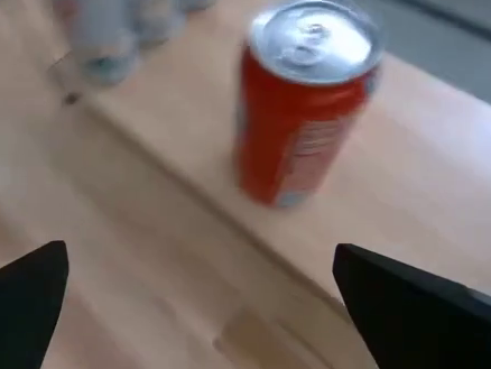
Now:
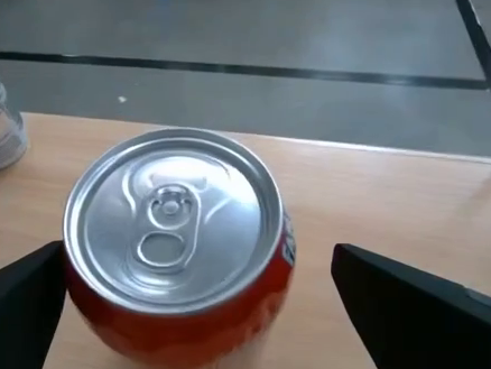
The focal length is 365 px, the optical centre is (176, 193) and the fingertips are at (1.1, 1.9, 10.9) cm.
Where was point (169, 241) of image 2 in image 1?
[306, 53]
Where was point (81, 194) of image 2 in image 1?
[275, 10]
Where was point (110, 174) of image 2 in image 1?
[291, 9]
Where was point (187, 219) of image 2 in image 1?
[321, 45]
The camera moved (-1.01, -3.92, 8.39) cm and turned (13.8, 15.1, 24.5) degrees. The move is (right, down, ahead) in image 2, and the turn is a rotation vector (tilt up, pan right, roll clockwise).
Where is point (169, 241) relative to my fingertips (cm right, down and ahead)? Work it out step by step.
In image 1: (306, 53)
Lens distortion: small
Without the rotation = (306, 53) rotated by (-13.8, -15.1, -24.5) degrees = (158, 131)
Parallax in y = 131 - 241 = -110 px
Pixels from centre = 131 - 193 = -62 px
Depth = (focal length * move down - pixels from centre * move ahead) / parallax = (365 * (-3.92) - (-62) * 8.39) / (-110) = (-1430.8 - (-520.18)) / (-110) = -910.62 / (-110) = 8.3 cm
Right of the camera = (x - centre x) * depth / focal length = (169 - 176) * 8.3 / 365 = -0.2 cm
Down from the camera = (y - centre y) * depth / focal length = (241 - 193) * 8.3 / 365 = 1.1 cm
Offset = (right, down, depth) - fingertips = (-0.2, 1.1, 8.3) - (1.1, 1.9, 10.9) = (-1.3, -0.8, -2.6) cm
If I closed now, would that point be between the fingertips? maybe
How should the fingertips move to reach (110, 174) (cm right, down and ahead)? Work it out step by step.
In image 1: (291, 9)
Lens distortion: small
Without the rotation = (291, 9) rotated by (-13.8, -15.1, -24.5) degrees = (129, 102)
Parallax in y = 102 - 174 = -72 px
Pixels from centre = 102 - 193 = -91 px
Depth = (focal length * move down - pixels from centre * move ahead) / parallax = (365 * (-3.92) - (-91) * 8.39) / (-72) = (-1430.8 - (-763.49)) / (-72) = -667.31 / (-72) = 9.3 cm
Right of the camera = (x - centre x) * depth / focal length = (110 - 176) * 9.3 / 365 = -1.7 cm
Down from the camera = (y - centre y) * depth / focal length = (174 - 193) * 9.3 / 365 = -0.5 cm
Offset = (right, down, depth) - fingertips = (-1.7, -0.5, 9.3) - (1.1, 1.9, 10.9) = (-2.8, -2.4, -1.6) cm
If I closed now, would that point be between the fingertips? no
